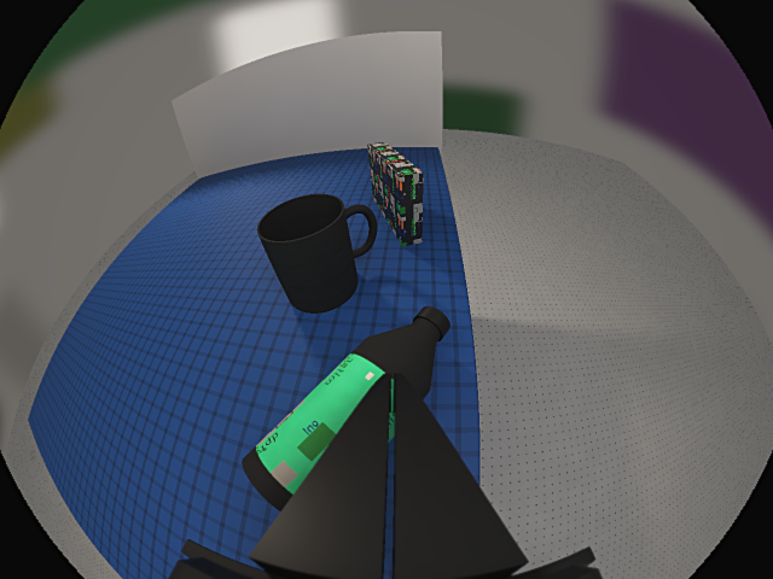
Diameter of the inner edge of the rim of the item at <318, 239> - 0.085 m
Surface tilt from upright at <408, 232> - 0°
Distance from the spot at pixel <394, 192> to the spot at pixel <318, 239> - 0.139 m
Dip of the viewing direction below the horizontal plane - 47°
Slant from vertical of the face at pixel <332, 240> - 0°
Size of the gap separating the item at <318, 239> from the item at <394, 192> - 0.035 m
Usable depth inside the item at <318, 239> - 0.095 m
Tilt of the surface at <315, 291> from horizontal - 90°
